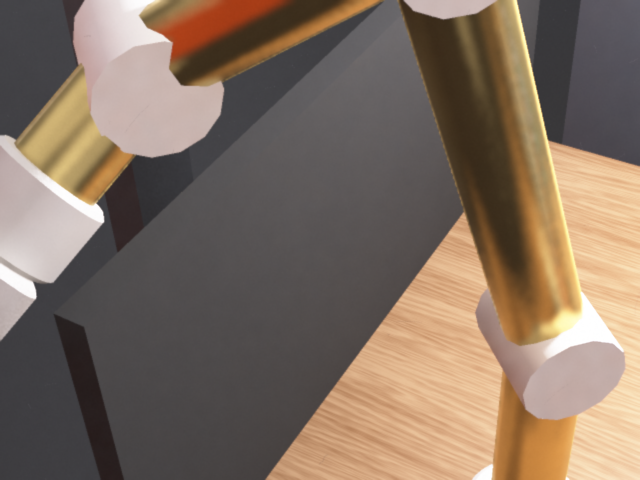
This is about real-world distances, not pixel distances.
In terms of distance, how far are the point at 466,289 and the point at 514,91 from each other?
0.486 meters

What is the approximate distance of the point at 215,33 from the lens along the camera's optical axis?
18.71 inches

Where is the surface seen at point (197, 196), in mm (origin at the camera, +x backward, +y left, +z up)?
(-612, 69, 25)

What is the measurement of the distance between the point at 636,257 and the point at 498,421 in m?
0.352

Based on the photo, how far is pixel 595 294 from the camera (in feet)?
3.070

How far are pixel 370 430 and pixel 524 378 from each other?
258 mm

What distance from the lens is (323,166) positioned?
2.370 ft

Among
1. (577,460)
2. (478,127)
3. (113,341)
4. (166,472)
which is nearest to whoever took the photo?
(478,127)

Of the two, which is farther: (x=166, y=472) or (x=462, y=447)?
(x=462, y=447)

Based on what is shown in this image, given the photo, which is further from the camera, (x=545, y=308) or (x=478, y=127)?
(x=545, y=308)

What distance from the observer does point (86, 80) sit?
1.662ft

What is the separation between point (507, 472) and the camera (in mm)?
686

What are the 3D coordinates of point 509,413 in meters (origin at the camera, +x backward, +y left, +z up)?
(-0.654, -0.115, -0.105)

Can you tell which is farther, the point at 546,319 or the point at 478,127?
the point at 546,319

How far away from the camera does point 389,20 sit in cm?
75.2

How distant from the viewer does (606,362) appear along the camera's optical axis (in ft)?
1.974

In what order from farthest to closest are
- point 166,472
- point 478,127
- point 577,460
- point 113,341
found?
point 577,460 → point 166,472 → point 113,341 → point 478,127

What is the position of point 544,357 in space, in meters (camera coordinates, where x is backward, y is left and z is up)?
(-0.586, -0.122, -0.064)

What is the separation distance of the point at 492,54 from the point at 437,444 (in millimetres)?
432

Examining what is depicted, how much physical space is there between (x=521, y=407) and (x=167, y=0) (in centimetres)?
31.8

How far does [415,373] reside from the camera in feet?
2.872

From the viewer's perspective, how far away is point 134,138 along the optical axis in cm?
51.3

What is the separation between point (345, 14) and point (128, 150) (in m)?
0.129
